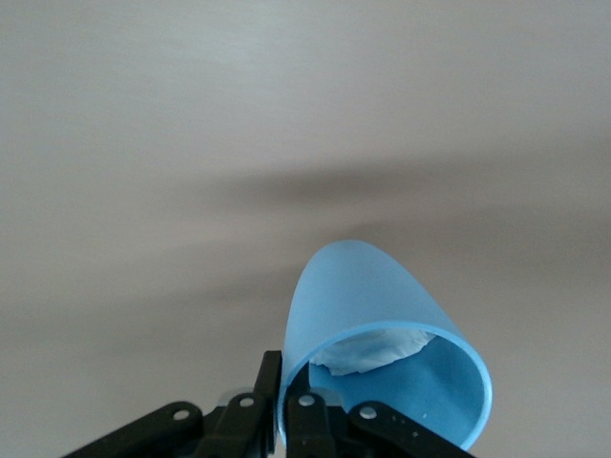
Query: Which object has the greater depth, pixel (x=474, y=206) or pixel (x=305, y=438)? Answer in a sentence.
Result: Pixel (x=474, y=206) lies farther out.
Query: Tell me the distance from the viewpoint to pixel (x=253, y=42). Roughly is fine. Tell me briefly.
Result: 27 centimeters from the camera.
Query: checking depth order, pixel (x=228, y=35) or pixel (x=574, y=211) nearer the camera? Answer in a sentence.
Result: Pixel (x=228, y=35) is the nearer one.
Query: distance from camera to pixel (x=581, y=265)? Roughly is fine. Tell me briefly.
Result: Approximately 35 centimeters.
Query: How far off is pixel (x=129, y=349) from pixel (x=253, y=42)? Roughly is fine. Answer in a sentence.
Result: I'd say 29 centimeters.
Query: Any idea how far pixel (x=305, y=438) is from pixel (x=474, y=206)? Roughly is fine. Tell me briefly.
Result: ~28 centimeters
Query: Taking depth into account, what's the distance between pixel (x=228, y=35) and pixel (x=574, y=211)? Roughly is fine. Tell me briefly.
Result: Somewhere around 33 centimeters.
Query: Let me know the depth of pixel (x=129, y=349). Roughly is fine. Answer in a sentence.
Result: I'd say 35 centimeters.
